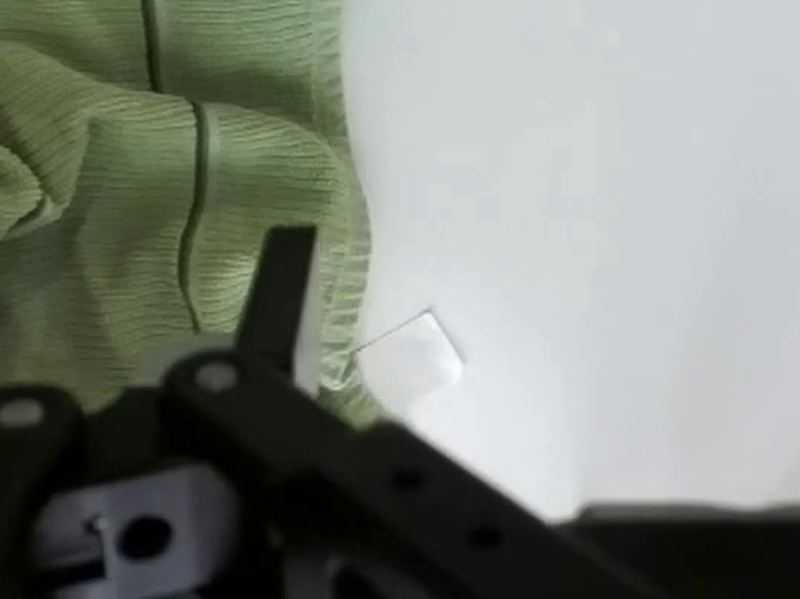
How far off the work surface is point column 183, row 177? Relative to the work surface, the height of point column 183, row 177 is 19 millimeters.
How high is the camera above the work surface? The lens's height over the work surface is 425 millimeters.
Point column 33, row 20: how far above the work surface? Measured up from the work surface, point column 33, row 20 is at 27 millimeters.
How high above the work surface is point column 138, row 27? Point column 138, row 27 is 17 millimeters above the work surface.
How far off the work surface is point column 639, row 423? Relative to the work surface, the height of point column 639, row 423 is 0 millimeters.
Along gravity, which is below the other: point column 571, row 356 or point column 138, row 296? Of point column 571, row 356 and point column 138, row 296, point column 571, row 356 is lower.
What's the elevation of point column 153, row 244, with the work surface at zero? Relative to the work surface, the height of point column 153, row 244 is 27 millimeters.
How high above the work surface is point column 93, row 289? Measured up from the work surface, point column 93, row 289 is at 24 millimeters.
